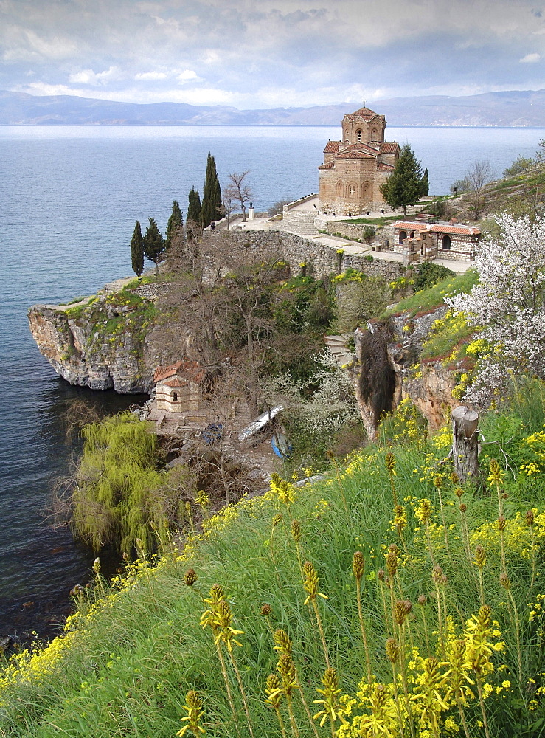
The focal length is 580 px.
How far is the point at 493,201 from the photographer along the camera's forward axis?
1250 inches

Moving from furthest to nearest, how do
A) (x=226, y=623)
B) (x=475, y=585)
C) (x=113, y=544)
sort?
(x=113, y=544) > (x=475, y=585) > (x=226, y=623)

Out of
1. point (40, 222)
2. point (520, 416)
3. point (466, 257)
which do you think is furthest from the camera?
point (40, 222)

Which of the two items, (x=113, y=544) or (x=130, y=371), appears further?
(x=130, y=371)

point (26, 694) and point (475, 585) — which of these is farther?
point (26, 694)

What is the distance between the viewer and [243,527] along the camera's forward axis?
20.9 ft

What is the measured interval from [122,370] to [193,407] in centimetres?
720

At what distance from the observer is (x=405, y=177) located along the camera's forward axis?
31.9 m

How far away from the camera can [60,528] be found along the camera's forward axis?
62.4 ft

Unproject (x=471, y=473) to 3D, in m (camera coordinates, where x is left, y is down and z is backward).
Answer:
(-1.83, 0.96, -5.31)

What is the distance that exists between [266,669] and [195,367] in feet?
73.6

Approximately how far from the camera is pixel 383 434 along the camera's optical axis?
8.55 metres

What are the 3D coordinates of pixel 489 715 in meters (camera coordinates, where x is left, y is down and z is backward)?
(-1.19, 1.90, -3.16)

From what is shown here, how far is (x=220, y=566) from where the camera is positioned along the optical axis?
5352 mm

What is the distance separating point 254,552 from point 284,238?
2996 cm

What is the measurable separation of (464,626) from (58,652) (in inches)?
175

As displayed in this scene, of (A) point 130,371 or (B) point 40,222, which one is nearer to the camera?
(A) point 130,371

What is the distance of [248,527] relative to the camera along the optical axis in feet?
20.6

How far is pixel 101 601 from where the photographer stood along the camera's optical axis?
6.50 meters

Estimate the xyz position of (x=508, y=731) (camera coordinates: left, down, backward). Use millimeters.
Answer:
(-1306, 2006, -3197)

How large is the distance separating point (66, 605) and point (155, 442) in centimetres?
746

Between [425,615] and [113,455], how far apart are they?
714 inches

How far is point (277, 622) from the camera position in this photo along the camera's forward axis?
4.39 m
